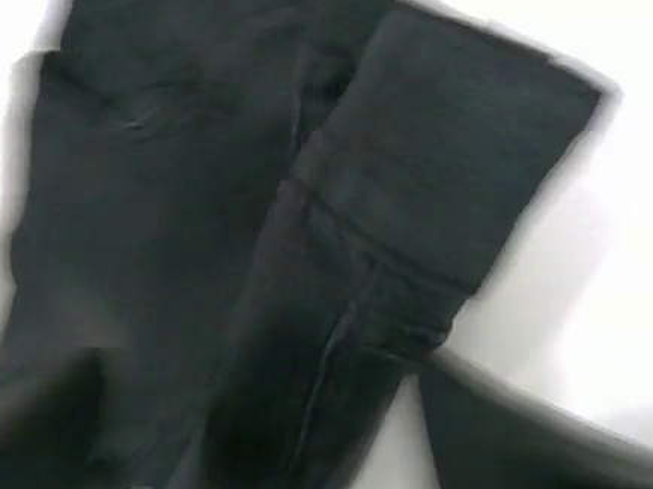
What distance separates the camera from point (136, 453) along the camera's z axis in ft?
0.977

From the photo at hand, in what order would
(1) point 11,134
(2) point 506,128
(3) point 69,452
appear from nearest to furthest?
(3) point 69,452, (2) point 506,128, (1) point 11,134

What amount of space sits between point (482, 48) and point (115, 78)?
0.552 ft

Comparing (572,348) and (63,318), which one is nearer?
(572,348)

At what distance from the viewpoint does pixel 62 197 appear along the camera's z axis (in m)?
0.295

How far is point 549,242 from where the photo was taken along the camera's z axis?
0.232m

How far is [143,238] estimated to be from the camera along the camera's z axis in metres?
0.272

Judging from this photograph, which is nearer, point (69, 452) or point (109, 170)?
point (69, 452)

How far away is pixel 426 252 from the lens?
204mm

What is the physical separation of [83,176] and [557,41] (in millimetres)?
215

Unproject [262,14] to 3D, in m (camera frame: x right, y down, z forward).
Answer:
(-0.026, -0.094, 0.246)

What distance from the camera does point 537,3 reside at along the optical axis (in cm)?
22.3

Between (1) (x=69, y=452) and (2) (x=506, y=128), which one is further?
(2) (x=506, y=128)

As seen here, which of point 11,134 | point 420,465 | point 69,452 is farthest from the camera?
point 11,134

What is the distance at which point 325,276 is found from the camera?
20.4 cm

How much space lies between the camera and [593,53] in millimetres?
218

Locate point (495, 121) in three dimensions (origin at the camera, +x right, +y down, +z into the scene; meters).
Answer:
(0.055, -0.040, 0.201)

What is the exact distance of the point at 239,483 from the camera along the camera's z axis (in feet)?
0.704

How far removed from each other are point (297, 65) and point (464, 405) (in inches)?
6.51

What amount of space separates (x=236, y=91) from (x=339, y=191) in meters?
0.075

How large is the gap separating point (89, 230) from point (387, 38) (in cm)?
17.1

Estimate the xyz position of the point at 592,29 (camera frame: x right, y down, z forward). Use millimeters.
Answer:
(92, -74, 217)

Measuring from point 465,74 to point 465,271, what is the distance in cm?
6.5
